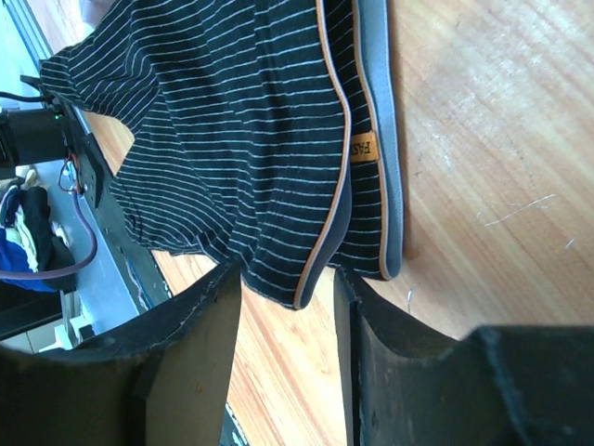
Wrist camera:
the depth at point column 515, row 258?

Seen from the camera, point column 515, row 258 lies at a depth of 12.0 centimetres.

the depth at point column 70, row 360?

Seen from the camera, point column 70, row 360 lies at a depth of 4.3 centimetres.

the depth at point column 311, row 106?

Seen from the camera, point column 311, row 106 lies at a depth of 14.6 centimetres.

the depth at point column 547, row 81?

Seen from the camera, point column 547, row 81 lies at a depth of 10.1 centimetres.

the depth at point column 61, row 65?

Seen from the camera, point column 61, row 65 lies at a depth of 27.1 centimetres.

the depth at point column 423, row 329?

Seen from the camera, point column 423, row 329 lies at a depth of 8.2 centimetres.

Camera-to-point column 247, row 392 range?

The image puts point column 247, row 392 at a depth of 30.4 centimetres.

